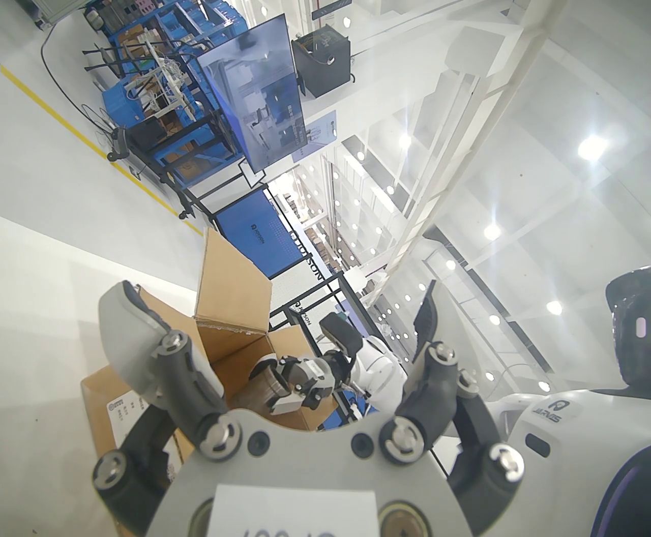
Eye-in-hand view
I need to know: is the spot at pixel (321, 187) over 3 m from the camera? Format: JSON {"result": true}
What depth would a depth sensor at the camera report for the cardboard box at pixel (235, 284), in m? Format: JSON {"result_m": 0.38}
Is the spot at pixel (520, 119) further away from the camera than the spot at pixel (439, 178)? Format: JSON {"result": false}
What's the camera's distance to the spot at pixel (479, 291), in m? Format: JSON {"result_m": 5.64}
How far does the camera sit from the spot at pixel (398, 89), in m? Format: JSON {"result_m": 3.64}
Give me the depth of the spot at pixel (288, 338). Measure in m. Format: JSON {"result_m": 0.60}
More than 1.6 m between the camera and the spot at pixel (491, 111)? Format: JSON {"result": true}
